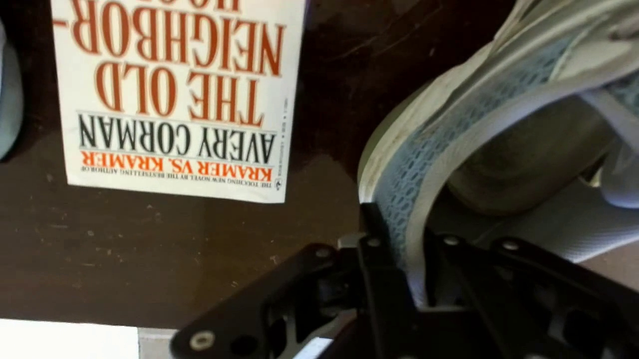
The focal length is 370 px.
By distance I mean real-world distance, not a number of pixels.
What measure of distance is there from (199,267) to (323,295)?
0.15 m

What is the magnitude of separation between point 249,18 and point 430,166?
103mm

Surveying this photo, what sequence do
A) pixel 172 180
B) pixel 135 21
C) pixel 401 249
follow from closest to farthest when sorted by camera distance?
pixel 401 249 → pixel 135 21 → pixel 172 180

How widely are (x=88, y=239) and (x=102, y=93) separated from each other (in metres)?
0.12

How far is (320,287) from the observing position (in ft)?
0.38

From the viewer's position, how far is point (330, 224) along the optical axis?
0.25 meters

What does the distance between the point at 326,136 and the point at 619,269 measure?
0.24 m

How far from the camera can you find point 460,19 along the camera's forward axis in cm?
20.8

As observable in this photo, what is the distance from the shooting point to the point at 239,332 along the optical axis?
3.39 inches

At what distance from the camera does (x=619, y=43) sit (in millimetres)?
88

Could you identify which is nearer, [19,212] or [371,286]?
[371,286]

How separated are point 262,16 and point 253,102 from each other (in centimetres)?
3.7

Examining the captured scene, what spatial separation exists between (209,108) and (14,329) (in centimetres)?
23.7

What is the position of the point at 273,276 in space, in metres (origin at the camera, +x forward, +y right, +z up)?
(0.108, -0.014, -0.028)

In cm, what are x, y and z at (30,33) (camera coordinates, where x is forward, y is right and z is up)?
(20.2, -16.0, 8.2)

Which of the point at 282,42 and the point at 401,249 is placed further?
the point at 282,42

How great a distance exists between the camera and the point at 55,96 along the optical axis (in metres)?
0.21

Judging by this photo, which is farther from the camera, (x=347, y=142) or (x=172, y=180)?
(x=347, y=142)

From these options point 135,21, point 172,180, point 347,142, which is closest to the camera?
point 135,21

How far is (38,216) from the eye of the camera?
23.5 cm

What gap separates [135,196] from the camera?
0.23m

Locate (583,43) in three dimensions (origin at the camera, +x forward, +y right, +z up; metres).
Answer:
(0.090, 0.064, 0.034)

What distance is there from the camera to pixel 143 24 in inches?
6.24
